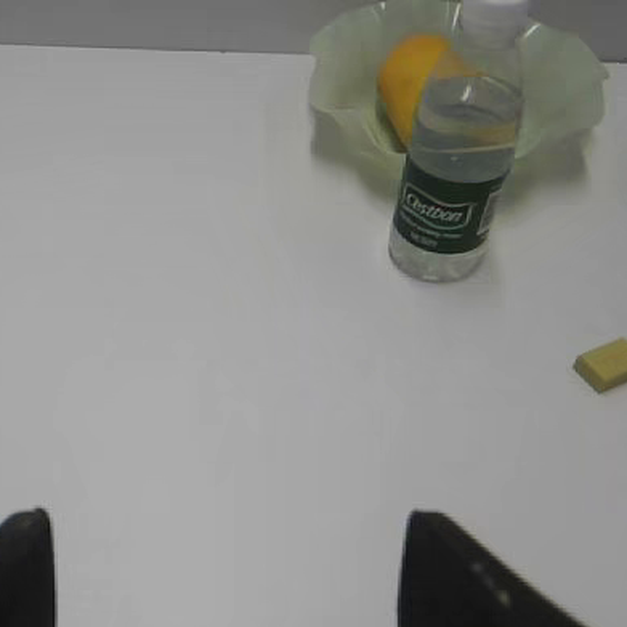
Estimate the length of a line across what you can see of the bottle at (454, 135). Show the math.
Real size ≈ 5.4 cm
Edges: (415, 126), (513, 149)
Size in the image = √((513 − 415)² + (149 − 126)²) = 101 px
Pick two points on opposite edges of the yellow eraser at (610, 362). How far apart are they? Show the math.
Real size ≈ 2.3 cm
Edges: (603, 345), (619, 383)
Size in the image = √((619 − 603)² + (383 − 345)²) = 41 px
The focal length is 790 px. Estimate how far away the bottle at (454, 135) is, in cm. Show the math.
Depth = focal length × real size ÷ size in the image = 790 × 5.4 ÷ 101 = 42.2 cm
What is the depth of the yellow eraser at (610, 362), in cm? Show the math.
Depth = focal length × real size ÷ size in the image = 790 × 2.3 ÷ 41 = 44.3 cm
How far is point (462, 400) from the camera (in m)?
0.43
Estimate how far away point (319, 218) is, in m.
0.54
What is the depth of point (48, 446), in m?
0.41
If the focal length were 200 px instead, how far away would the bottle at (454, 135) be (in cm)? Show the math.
Depth = focal length × real size ÷ size in the image = 200 × 5.4 ÷ 101 = 10.7 cm
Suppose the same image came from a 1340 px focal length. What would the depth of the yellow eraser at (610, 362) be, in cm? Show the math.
Depth = focal length × real size ÷ size in the image = 1340 × 2.3 ÷ 41 = 75.2 cm
